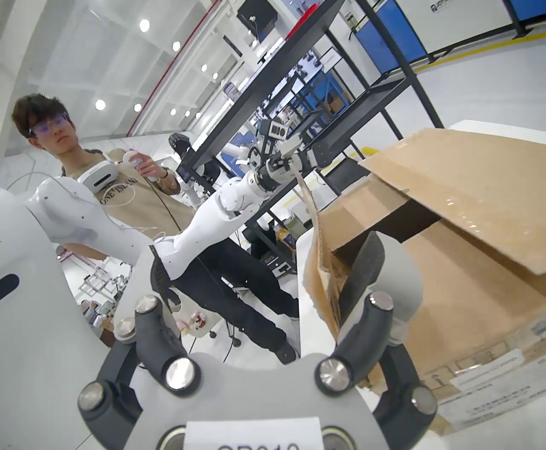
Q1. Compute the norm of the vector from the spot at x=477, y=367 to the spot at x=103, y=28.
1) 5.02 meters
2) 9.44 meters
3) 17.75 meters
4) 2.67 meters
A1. 1) 5.02 meters

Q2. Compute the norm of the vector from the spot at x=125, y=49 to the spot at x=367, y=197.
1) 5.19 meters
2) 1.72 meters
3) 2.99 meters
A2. 1) 5.19 meters

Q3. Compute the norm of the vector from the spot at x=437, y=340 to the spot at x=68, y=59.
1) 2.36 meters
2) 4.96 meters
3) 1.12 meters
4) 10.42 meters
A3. 2) 4.96 meters

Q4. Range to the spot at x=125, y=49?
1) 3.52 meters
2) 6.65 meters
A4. 1) 3.52 meters

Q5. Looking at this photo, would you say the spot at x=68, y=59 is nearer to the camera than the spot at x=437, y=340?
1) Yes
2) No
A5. 2) No

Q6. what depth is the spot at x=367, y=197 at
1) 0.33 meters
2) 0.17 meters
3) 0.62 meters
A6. 1) 0.33 meters

